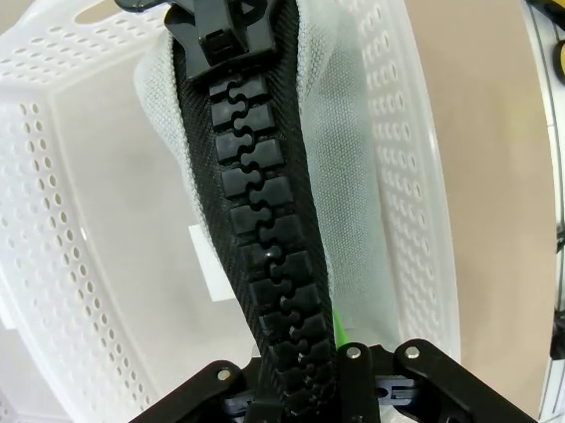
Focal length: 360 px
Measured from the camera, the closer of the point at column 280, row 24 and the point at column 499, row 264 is the point at column 280, row 24.
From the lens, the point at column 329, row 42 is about 9.1 cm away.
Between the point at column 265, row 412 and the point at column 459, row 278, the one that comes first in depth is the point at column 265, row 412.
